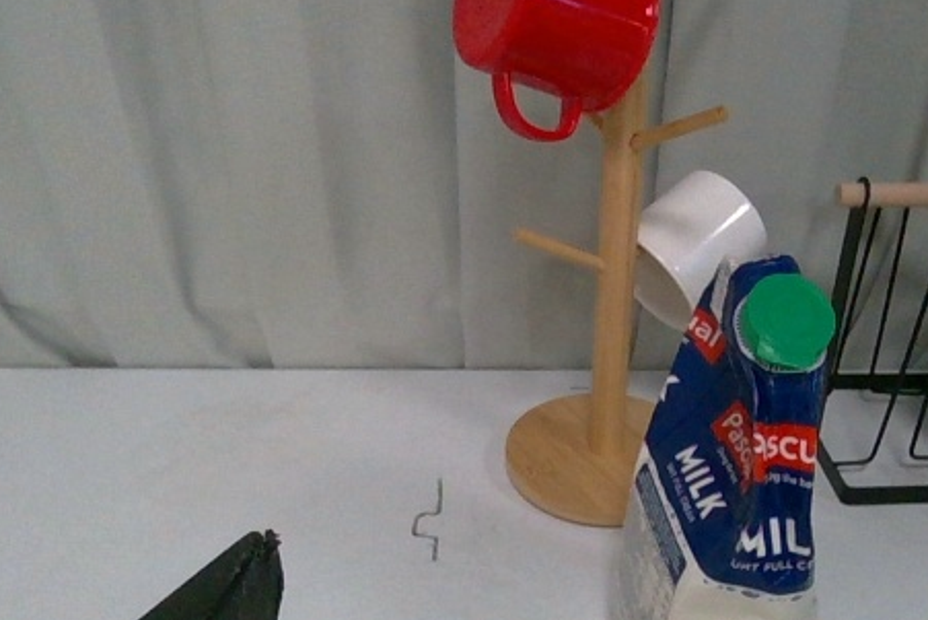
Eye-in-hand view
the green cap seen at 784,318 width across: 2.9 centimetres
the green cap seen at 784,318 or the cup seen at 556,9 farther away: the cup
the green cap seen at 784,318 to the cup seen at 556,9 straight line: 16.0 centimetres
